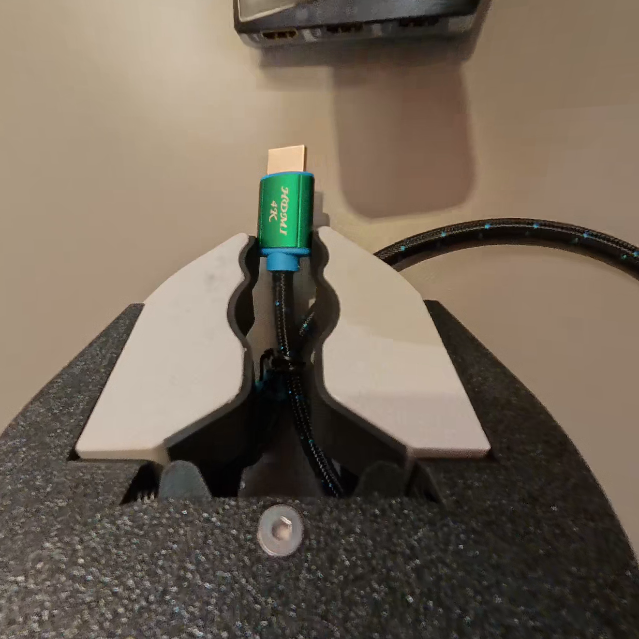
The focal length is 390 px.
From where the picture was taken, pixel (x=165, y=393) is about 73 mm away.
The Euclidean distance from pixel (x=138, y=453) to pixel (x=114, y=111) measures 173 mm.
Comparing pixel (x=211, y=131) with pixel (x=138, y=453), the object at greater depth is pixel (x=211, y=131).
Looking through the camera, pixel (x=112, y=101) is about 167 mm away.
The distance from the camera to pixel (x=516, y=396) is 78 mm.
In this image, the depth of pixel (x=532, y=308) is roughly 135 mm.
